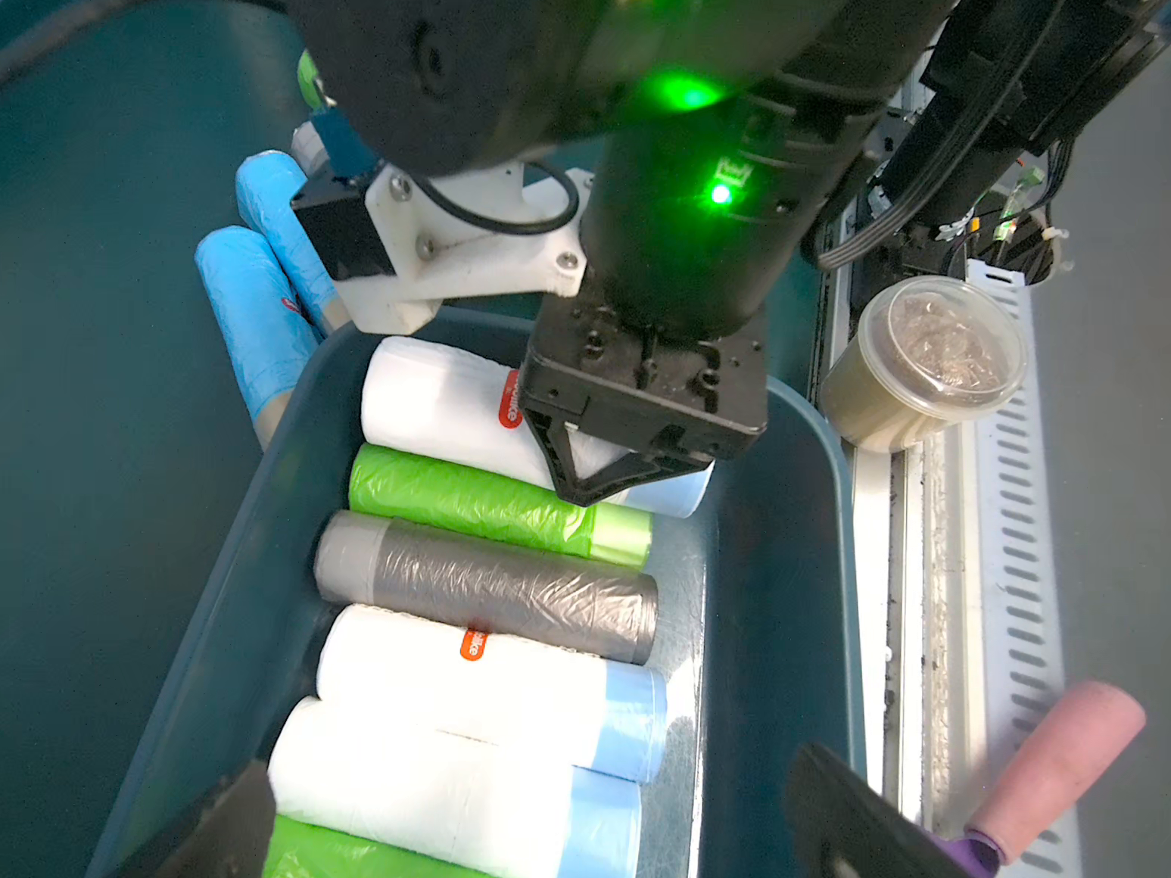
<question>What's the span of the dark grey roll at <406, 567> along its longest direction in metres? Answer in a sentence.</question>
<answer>The true length of the dark grey roll at <406, 567>, not its pixel size, is 0.155 metres.</answer>
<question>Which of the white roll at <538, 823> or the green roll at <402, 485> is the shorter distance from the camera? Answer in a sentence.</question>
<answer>Checking the white roll at <538, 823> against the green roll at <402, 485>, the one with less depth is the white roll.</answer>
